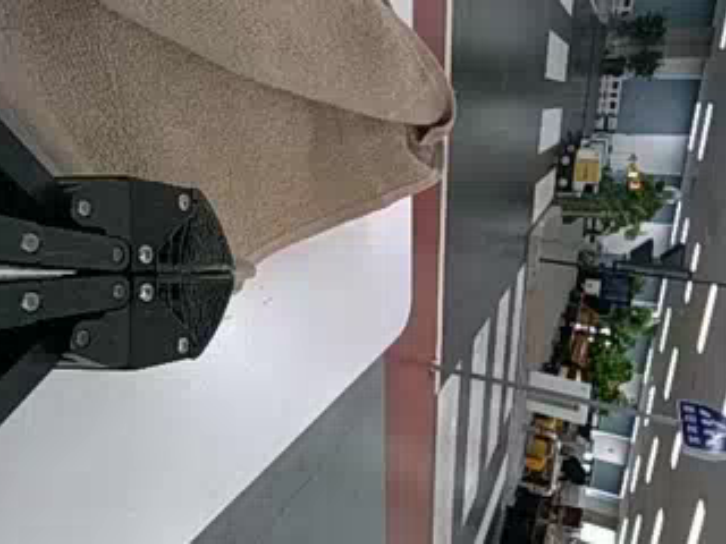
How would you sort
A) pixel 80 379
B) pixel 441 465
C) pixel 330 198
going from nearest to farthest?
1. pixel 80 379
2. pixel 330 198
3. pixel 441 465

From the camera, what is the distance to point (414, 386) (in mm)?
3344

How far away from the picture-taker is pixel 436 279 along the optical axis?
328.1cm

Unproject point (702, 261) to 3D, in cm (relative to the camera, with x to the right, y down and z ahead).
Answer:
(631.0, -18.9, 868.3)

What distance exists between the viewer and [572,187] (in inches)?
319.80

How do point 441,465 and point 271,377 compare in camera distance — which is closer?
point 271,377

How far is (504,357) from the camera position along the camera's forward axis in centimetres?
589.3

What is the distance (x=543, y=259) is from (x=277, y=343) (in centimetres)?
667.7

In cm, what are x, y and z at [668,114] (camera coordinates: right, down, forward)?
(773.7, -400.4, 1187.5)

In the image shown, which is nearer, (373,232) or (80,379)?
(80,379)

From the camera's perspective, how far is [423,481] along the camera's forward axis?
3777 mm

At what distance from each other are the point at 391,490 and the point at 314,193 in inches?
130.21

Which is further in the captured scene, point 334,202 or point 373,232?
point 373,232

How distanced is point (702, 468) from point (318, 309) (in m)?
8.203

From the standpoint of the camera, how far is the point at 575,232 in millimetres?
9369

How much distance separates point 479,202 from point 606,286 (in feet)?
34.304

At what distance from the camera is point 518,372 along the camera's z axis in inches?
267.14

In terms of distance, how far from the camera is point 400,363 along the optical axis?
3.122 meters

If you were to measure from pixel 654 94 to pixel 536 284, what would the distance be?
26.991 ft

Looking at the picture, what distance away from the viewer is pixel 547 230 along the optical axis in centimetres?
724.7

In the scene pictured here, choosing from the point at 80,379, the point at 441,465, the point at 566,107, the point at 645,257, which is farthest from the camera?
the point at 566,107

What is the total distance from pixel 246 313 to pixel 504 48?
14.429 feet

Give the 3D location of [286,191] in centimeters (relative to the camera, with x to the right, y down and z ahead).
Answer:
(-4.6, -5.0, 30.8)
